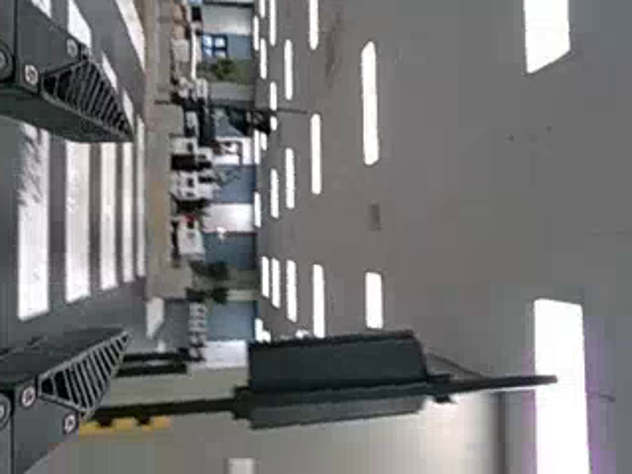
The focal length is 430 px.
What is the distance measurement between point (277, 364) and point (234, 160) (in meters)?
10.80

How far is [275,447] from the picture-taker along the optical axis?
7.120 ft

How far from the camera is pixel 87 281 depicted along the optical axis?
126.54 inches

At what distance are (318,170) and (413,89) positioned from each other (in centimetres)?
301.1

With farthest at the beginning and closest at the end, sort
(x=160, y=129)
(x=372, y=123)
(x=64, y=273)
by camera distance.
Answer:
(x=160, y=129) → (x=372, y=123) → (x=64, y=273)

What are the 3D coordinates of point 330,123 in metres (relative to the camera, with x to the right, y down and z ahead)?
(0.187, -1.540, 5.819)

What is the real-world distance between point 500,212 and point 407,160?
1.25 meters

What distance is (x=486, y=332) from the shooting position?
2.70 meters

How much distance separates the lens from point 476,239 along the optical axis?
109.68 inches

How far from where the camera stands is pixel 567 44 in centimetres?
208.0

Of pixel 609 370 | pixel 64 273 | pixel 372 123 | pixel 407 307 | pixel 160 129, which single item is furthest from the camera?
pixel 160 129

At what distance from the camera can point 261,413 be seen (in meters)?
1.52

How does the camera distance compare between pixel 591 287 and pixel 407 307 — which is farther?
pixel 407 307

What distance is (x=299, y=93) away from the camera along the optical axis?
7606 millimetres

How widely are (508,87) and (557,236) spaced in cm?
89.3

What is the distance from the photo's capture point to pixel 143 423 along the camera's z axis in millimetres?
1999

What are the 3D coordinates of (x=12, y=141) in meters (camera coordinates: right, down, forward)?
(-1.566, -0.497, 2.059)

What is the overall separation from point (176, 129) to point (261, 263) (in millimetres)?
5841

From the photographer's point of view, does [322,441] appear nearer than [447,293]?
Yes

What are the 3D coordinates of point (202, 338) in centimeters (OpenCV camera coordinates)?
(-304.4, 272.0, 1119.9)

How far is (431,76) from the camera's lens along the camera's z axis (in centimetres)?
327.6

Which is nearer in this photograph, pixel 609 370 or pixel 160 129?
pixel 609 370

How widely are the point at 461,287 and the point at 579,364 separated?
97.3cm
